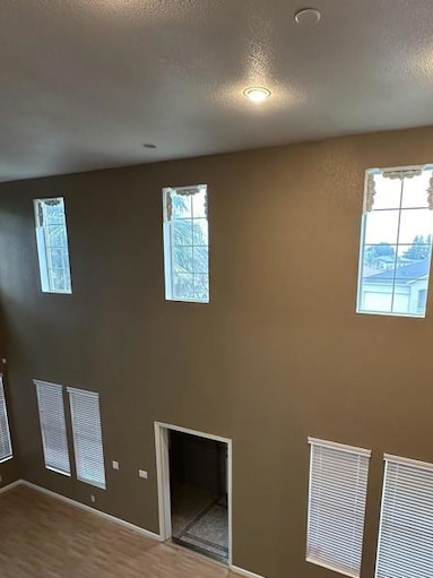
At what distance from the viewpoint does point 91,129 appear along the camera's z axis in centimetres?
416

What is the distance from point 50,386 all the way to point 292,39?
20.8ft

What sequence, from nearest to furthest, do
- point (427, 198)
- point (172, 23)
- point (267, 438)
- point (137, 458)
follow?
point (172, 23)
point (427, 198)
point (267, 438)
point (137, 458)

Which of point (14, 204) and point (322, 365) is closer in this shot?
point (322, 365)

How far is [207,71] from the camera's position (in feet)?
9.23

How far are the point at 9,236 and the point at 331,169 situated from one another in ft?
18.1

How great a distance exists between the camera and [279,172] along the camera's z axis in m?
4.37

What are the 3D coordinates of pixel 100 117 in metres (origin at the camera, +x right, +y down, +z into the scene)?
(-0.95, -1.42, 3.80)

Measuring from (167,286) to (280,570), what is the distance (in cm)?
394

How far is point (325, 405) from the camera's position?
4079mm

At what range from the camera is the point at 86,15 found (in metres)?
2.32

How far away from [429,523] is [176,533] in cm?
399

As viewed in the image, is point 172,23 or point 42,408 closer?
point 172,23

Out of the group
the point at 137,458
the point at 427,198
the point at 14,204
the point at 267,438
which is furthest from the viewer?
the point at 14,204

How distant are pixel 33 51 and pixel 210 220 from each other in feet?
7.94

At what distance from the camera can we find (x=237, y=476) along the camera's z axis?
15.5ft

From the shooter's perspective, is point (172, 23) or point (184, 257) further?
point (184, 257)

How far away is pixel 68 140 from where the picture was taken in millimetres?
4585

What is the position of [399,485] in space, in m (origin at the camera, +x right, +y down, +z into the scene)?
(1.93, 2.07, 3.63)

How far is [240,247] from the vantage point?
15.2 feet

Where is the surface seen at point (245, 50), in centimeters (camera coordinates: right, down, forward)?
(20, -136, 252)

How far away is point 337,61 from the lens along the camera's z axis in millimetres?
2555

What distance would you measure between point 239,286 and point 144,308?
1.57m
